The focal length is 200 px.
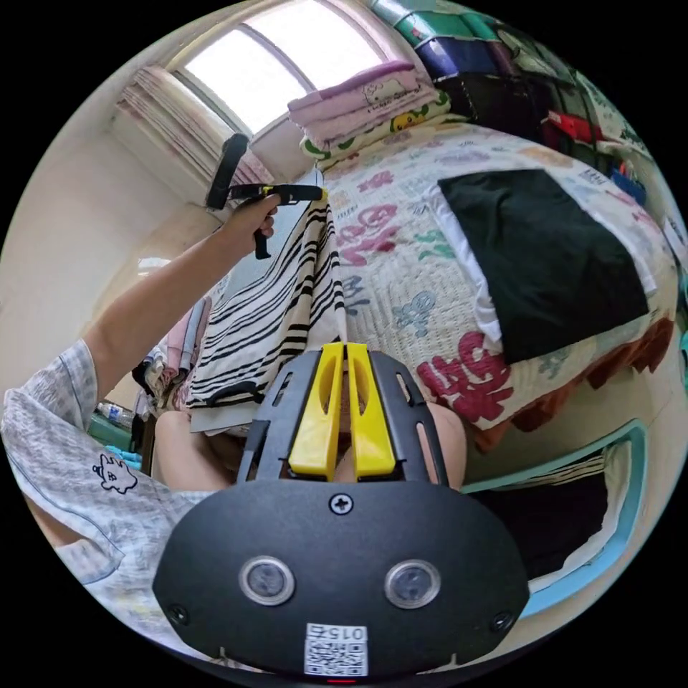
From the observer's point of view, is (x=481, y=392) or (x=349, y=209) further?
(x=349, y=209)

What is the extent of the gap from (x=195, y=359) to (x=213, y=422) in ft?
2.072

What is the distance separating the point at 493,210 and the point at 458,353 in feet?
1.322

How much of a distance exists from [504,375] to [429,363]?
0.544ft

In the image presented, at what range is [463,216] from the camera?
44.4cm

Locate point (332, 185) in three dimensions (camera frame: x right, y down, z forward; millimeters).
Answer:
(-94, -1188, 1175)

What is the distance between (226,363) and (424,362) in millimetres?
719

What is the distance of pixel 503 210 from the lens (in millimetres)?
350

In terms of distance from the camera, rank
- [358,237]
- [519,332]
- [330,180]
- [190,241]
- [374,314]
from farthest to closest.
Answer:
1. [190,241]
2. [330,180]
3. [358,237]
4. [374,314]
5. [519,332]

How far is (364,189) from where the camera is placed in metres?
0.905

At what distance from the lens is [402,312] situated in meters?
0.488

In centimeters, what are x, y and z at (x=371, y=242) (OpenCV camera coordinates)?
(9.3, -39.1, 66.8)

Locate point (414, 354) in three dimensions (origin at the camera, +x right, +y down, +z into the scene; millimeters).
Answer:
(154, 8, 437)

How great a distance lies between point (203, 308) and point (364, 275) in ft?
4.244

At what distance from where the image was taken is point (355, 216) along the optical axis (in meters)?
0.807

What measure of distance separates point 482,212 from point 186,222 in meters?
3.785

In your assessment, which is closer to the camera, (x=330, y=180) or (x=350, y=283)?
(x=350, y=283)

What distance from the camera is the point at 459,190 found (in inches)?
17.53

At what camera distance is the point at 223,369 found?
72.5 centimetres

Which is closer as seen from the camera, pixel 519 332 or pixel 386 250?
pixel 519 332

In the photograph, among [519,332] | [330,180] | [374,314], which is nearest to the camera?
[519,332]

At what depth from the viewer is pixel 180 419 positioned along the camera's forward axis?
0.793 m

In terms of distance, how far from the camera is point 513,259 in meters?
0.335
